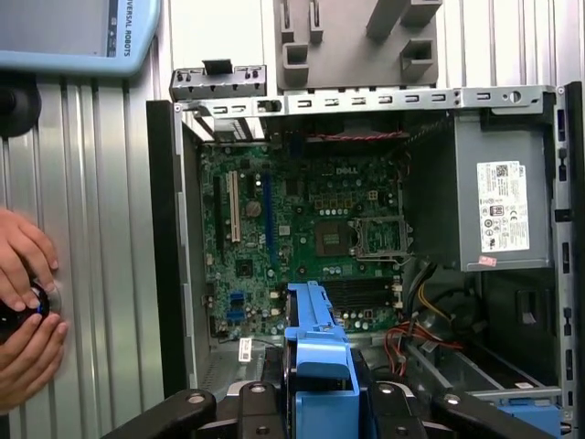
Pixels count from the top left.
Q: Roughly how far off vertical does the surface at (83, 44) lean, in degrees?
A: 88
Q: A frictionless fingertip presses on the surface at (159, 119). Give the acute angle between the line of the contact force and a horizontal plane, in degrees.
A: 86
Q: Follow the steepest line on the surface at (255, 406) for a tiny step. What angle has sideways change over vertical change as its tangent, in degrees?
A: 1
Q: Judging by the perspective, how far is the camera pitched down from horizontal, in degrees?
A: 89
